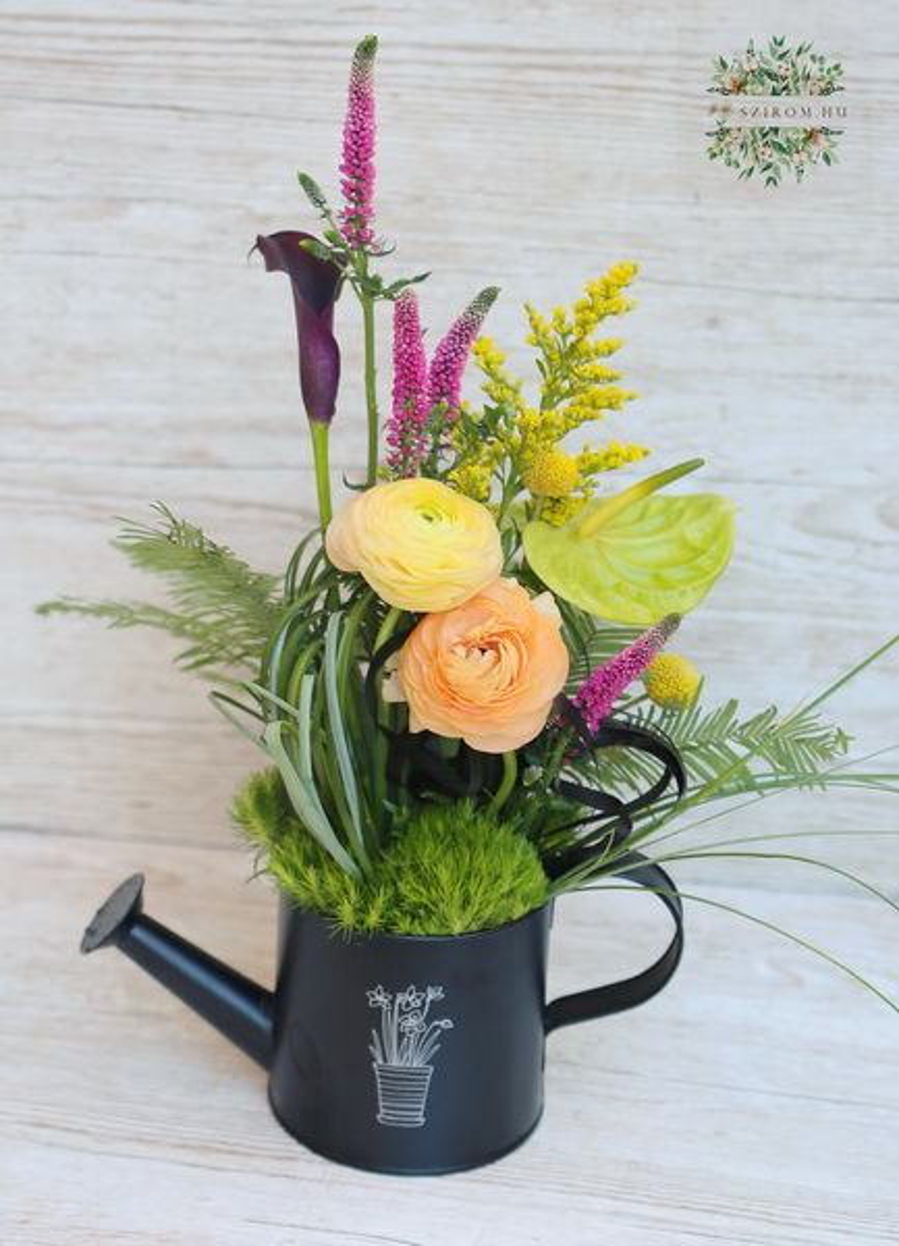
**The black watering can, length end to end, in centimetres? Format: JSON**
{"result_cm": 21.6}

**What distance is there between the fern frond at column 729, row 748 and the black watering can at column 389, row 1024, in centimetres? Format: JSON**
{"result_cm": 18.6}

